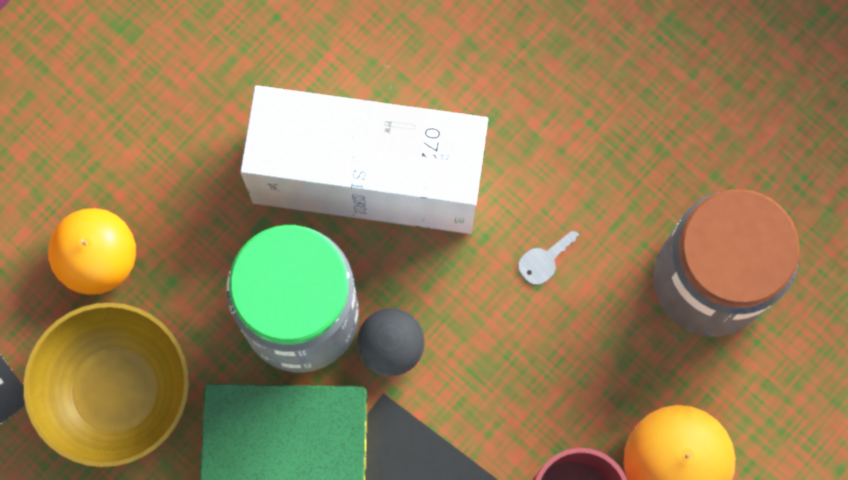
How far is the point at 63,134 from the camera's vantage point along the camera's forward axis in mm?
1353

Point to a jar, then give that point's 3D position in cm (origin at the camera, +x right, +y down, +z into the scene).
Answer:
(294, 298), at (-8.5, 3.8, 119.1)

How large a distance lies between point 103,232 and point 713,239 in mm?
424

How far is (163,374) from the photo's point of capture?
4.293 ft

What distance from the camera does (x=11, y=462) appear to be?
51.39 inches

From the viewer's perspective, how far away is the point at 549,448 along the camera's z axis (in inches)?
51.53

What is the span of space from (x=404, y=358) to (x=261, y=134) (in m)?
0.19

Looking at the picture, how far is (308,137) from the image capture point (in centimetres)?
125.2

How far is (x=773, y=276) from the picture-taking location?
120.7 centimetres

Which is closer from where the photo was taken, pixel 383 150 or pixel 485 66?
pixel 383 150

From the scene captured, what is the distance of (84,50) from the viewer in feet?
4.48

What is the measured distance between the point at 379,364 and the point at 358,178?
0.442 ft

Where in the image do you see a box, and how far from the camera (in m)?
(363, 159), 1.249 m

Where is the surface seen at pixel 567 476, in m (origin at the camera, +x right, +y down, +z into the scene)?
(0.102, 0.169, 1.300)

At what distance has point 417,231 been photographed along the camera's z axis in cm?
134.0

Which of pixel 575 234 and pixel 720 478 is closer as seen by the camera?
pixel 720 478

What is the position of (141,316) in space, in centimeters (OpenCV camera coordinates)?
(-20.0, 5.4, 128.9)

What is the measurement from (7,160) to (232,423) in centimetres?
26.4
